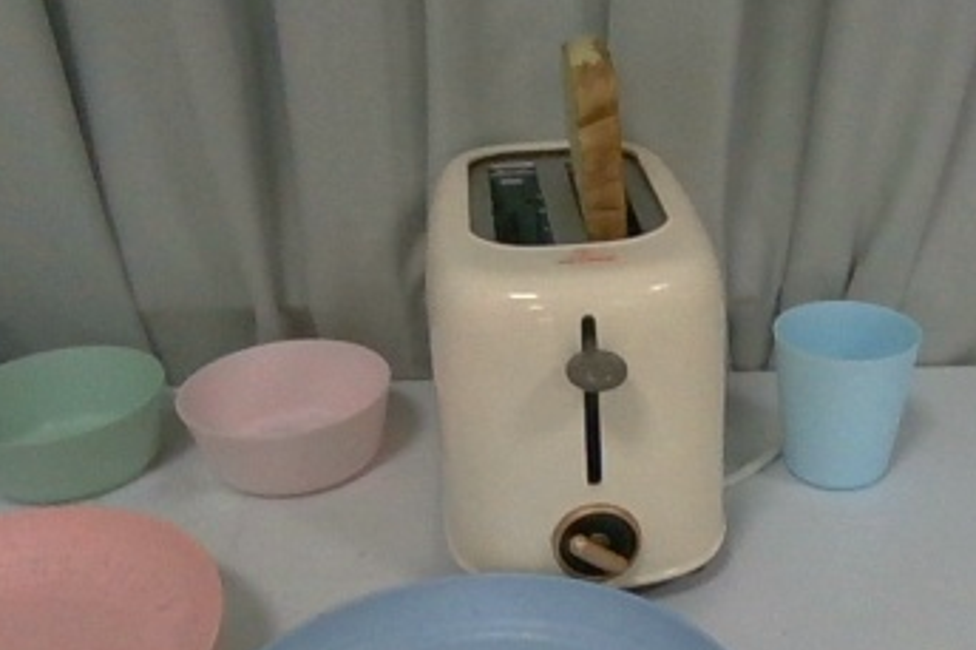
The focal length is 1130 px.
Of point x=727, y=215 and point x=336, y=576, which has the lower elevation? point x=336, y=576
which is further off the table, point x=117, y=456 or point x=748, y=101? point x=748, y=101
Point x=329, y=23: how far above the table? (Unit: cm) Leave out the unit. 23.1
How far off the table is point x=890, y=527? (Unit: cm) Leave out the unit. 0.0
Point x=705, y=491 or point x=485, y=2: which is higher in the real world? point x=485, y=2
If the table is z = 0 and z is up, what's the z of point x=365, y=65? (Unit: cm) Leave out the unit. 20.8
